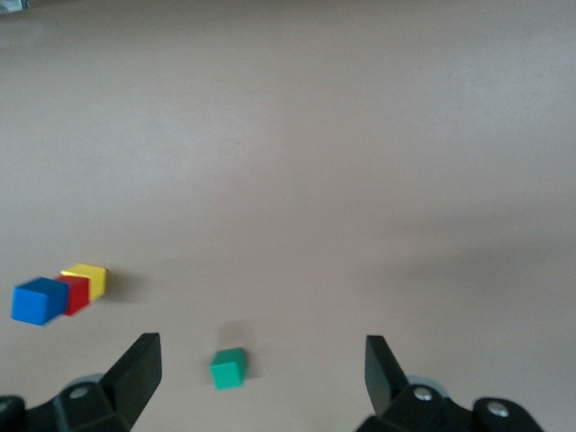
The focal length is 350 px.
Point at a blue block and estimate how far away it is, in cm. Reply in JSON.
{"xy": [40, 299], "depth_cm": 49.4}
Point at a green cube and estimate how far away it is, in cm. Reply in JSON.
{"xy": [229, 364], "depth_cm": 60.6}
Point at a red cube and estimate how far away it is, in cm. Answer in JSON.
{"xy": [78, 285], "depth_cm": 55.5}
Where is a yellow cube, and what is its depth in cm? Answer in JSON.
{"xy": [94, 274], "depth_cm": 60.6}
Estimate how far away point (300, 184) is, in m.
0.59
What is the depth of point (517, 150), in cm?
56.9
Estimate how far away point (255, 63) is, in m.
0.56
